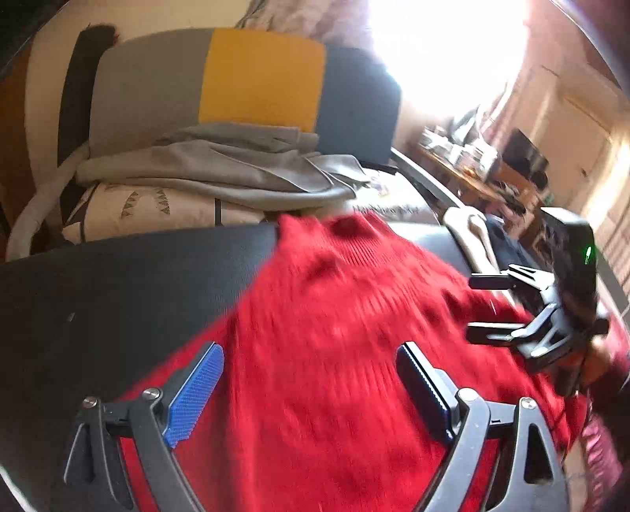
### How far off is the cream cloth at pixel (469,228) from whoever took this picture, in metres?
0.451 m.

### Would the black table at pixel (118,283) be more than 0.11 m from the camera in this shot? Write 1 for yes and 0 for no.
1

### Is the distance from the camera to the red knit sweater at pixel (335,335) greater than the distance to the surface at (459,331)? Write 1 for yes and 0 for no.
0

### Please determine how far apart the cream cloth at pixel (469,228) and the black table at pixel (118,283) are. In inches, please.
24.5 in.

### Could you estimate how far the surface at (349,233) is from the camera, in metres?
0.316 m.

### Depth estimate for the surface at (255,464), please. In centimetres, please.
11.6 cm.

